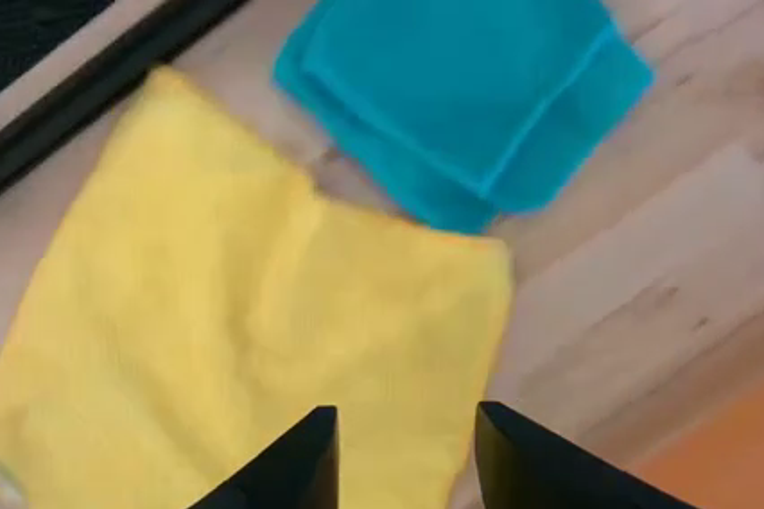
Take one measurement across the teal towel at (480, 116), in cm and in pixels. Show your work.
True size ~ 17.4 cm
Endpoints: (311, 116), (625, 116)
Size in the image = 625 - 311 = 314 px
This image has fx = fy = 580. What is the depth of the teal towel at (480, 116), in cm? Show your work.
Distance = focal length * true size / size in the image = 580 * 17.4 / 314 = 32.1 cm
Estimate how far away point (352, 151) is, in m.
0.326
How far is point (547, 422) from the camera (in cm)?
35.6
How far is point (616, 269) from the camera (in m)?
0.346
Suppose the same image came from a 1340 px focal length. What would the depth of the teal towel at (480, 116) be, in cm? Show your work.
Distance = focal length * true size / size in the image = 1340 * 17.4 / 314 = 74.3 cm
